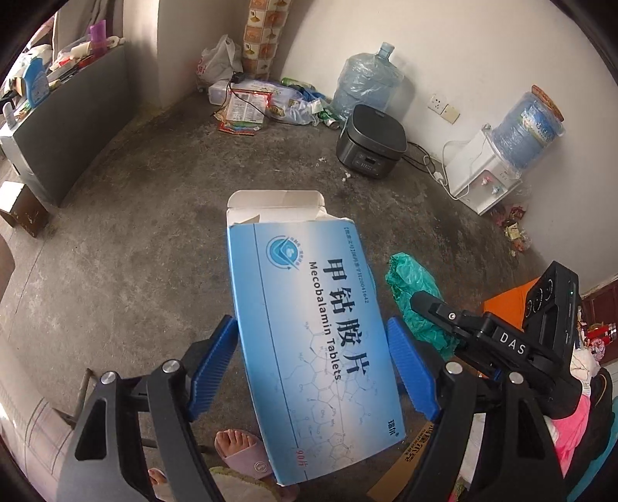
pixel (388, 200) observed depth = 87 cm
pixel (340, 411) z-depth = 9 cm
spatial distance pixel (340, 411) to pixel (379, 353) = 3 cm
